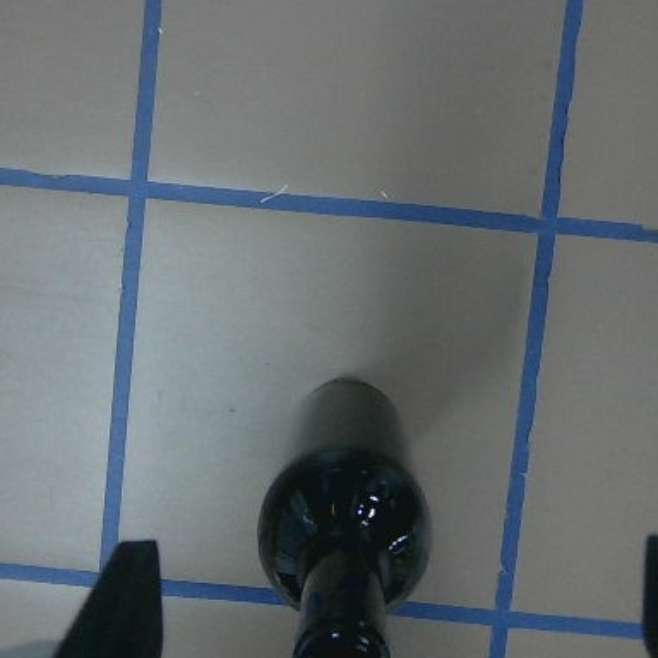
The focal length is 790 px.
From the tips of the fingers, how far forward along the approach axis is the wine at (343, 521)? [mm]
137 mm forward.
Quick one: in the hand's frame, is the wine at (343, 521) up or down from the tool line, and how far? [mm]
52 mm down.
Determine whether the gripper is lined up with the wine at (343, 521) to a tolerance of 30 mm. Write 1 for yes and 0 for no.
0
